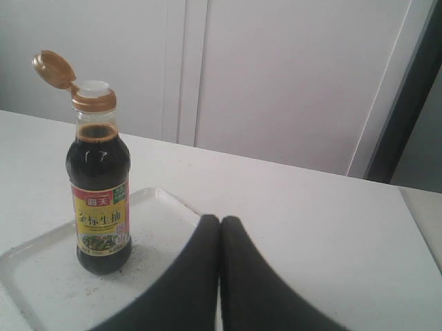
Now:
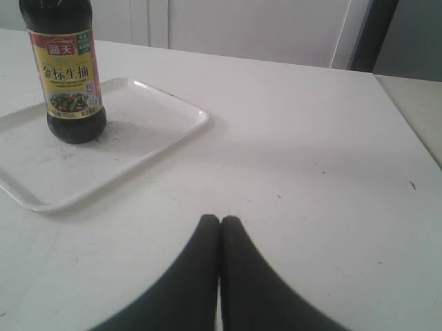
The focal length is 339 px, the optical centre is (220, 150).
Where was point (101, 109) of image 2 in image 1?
[128, 241]
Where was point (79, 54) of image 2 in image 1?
[114, 203]
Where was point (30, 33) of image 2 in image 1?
[72, 186]
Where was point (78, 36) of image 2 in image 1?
[115, 190]
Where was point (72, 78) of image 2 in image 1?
[104, 223]
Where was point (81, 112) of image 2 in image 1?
[109, 250]
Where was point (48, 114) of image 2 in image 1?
[78, 246]
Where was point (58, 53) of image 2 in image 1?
[95, 205]
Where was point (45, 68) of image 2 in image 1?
[81, 215]
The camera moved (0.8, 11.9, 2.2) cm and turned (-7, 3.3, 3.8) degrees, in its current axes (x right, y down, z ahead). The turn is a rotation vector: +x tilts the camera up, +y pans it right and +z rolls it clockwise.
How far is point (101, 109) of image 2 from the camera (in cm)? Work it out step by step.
Match in image 1: (128, 241)
Lens distortion: small
Corrected for the turn = (128, 241) rotated by (7, -3.3, -3.8) degrees = (114, 205)
Parallax in y = 205 - 109 = 96 px
Pixels from centre = 205 - 150 = 55 px
Depth = (focal length * move down - pixels from centre * move ahead) / parallax = (339 * 11.9 - 55 * 2.2) / 96 = (4034.1 - 121) / 96 = 3913.1 / 96 = 40.8 cm
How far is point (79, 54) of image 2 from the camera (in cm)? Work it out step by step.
Match in image 1: (114, 203)
Lens distortion: small
Corrected for the turn = (114, 203) rotated by (7, -3.3, -3.8) degrees = (96, 169)
Parallax in y = 169 - 54 = 115 px
Pixels from centre = 169 - 150 = 19 px
Depth = (focal length * move down - pixels from centre * move ahead) / parallax = (339 * 11.9 - 19 * 2.2) / 115 = (4034.1 - 41.8) / 115 = 3992.3 / 115 = 34.7 cm
